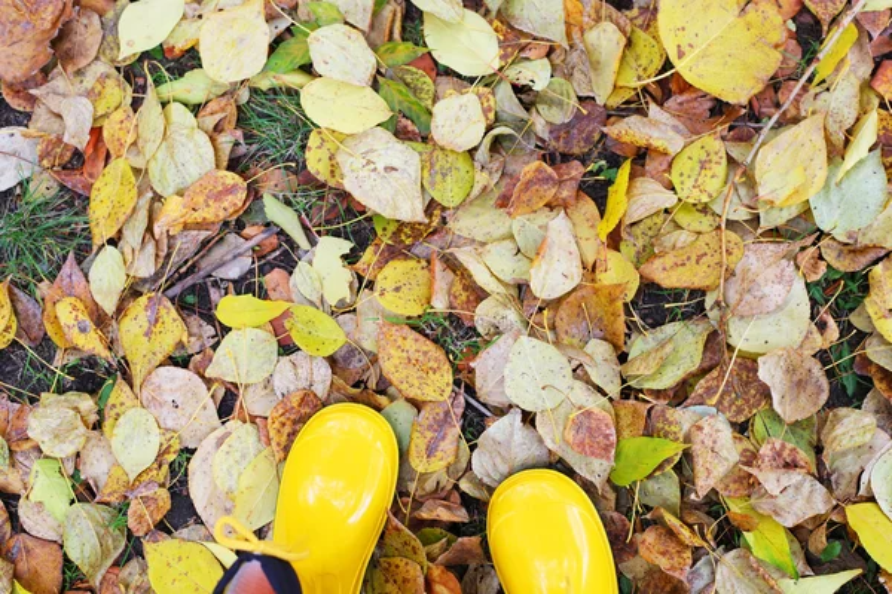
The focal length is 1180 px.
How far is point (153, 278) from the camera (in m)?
0.99
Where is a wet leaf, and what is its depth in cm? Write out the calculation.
Position in the image: (149, 333)
Opposite edges: (136, 388), (159, 294)
Size in pixels = √((159 − 136)² + (388 − 294)²) = 97 px
True size ≈ 8.1 cm
Distance = focal length × true size ÷ size in pixels = 1180 × 8.1 ÷ 97 = 98.5 cm
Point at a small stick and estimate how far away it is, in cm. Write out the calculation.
Position in the image: (220, 263)
Opposite edges: (165, 296), (277, 227)
Size in pixels = √((277 − 165)² + (296 − 227)²) = 132 px
True size ≈ 11.1 cm
Distance = focal length × true size ÷ size in pixels = 1180 × 11.1 ÷ 132 = 99.2 cm
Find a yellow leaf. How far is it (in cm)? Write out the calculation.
Position in the image: (695, 263)
Opposite edges: (644, 278), (742, 248)
Size in pixels = √((742 − 644)² + (278 − 248)²) = 102 px
True size ≈ 8.3 cm
Distance = focal length × true size ÷ size in pixels = 1180 × 8.3 ÷ 102 = 96.0 cm
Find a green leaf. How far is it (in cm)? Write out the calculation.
Position in the image: (766, 538)
Opposite edges: (733, 498), (797, 576)
Size in pixels = √((797 − 733)² + (576 − 498)²) = 101 px
True size ≈ 8.1 cm
Distance = focal length × true size ÷ size in pixels = 1180 × 8.1 ÷ 101 = 94.6 cm
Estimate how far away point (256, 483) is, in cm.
98.0
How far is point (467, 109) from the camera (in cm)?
96.0
